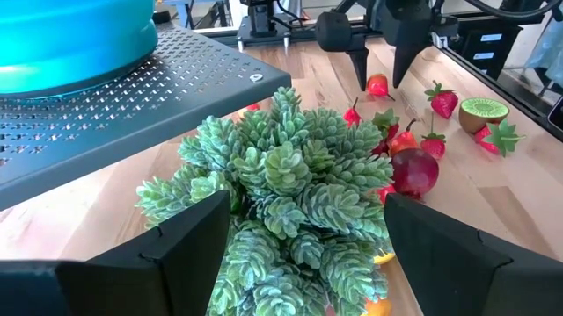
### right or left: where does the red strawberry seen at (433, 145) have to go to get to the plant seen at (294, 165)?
Left.

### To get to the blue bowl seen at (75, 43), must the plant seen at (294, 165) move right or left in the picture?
Left.

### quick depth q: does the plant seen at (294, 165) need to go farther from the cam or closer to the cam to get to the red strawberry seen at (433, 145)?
Farther.

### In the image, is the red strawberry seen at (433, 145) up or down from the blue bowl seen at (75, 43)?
Down.

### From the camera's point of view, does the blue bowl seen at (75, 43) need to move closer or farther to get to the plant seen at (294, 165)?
Closer.

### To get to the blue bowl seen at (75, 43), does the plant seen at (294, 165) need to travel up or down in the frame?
Up.

